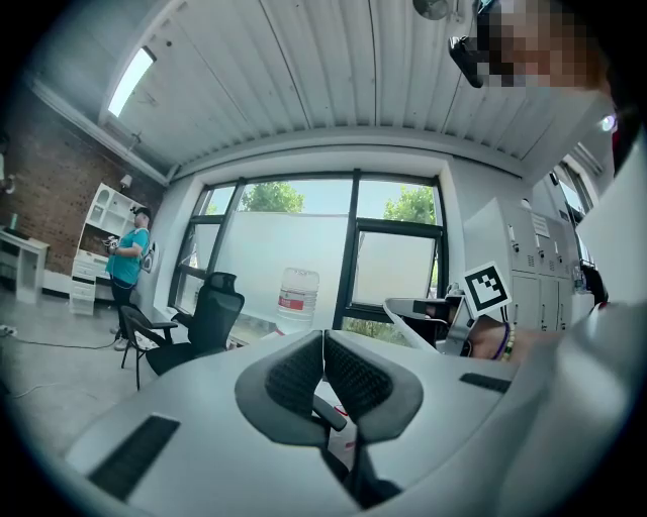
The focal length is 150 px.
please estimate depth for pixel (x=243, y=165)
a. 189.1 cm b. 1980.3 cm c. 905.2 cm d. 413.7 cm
a.
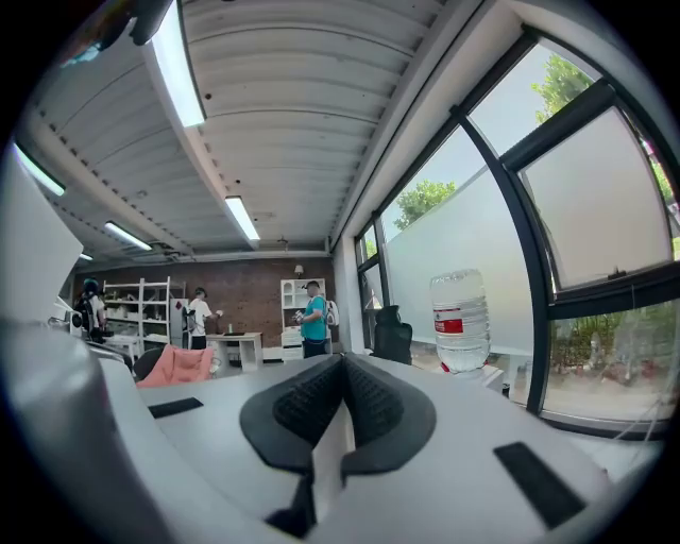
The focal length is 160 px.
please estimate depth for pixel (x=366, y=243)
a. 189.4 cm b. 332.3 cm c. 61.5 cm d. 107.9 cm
b.
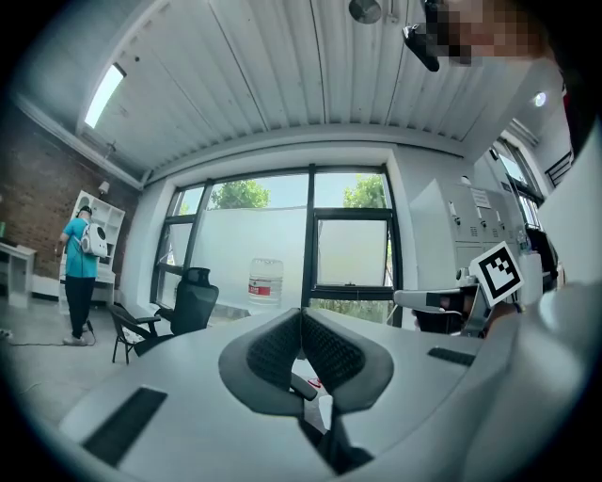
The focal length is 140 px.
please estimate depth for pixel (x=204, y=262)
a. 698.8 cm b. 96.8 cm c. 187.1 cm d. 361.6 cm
c.
